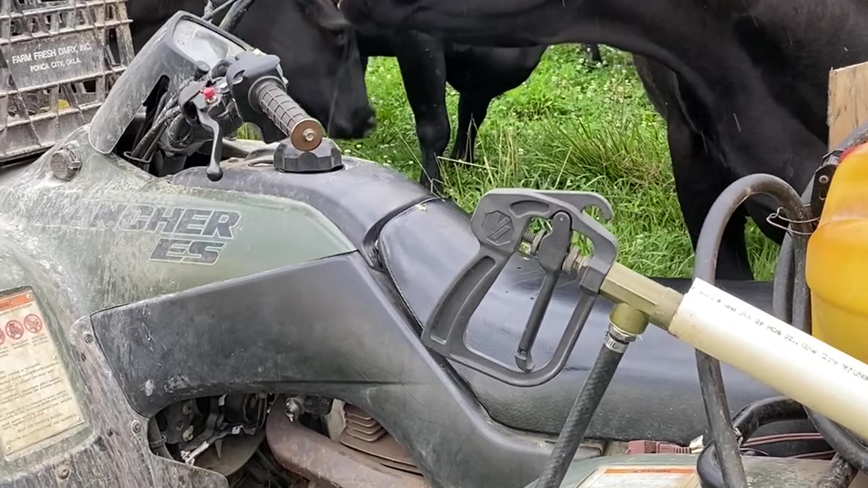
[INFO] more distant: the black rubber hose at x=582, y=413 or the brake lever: the brake lever
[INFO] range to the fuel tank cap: 1.96 meters
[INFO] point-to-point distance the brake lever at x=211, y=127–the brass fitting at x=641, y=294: 0.68 meters
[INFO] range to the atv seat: 1.82 meters
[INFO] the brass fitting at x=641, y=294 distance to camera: 1.47 meters
